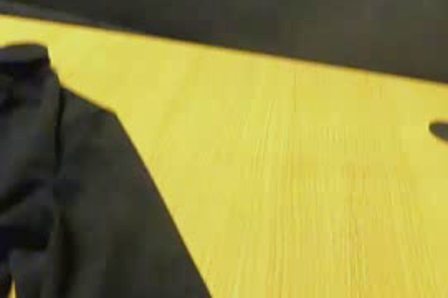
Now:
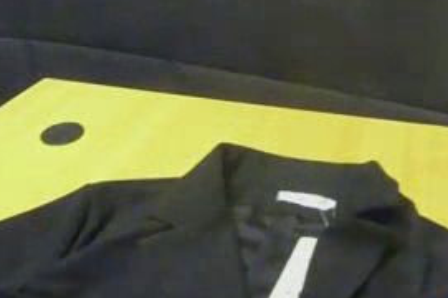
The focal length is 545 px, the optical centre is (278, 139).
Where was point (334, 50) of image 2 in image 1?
out of view
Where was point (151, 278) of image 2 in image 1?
out of view
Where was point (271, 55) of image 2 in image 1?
out of view
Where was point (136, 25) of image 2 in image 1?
out of view
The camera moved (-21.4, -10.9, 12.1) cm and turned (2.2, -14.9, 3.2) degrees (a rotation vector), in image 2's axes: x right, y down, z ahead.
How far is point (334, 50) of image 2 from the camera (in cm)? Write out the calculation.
Match in image 1: out of view, so can't triangulate
Estimated depth ~ 76.2 cm
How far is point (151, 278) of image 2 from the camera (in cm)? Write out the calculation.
Match in image 1: out of view, so can't triangulate
Estimated depth ~ 39.4 cm
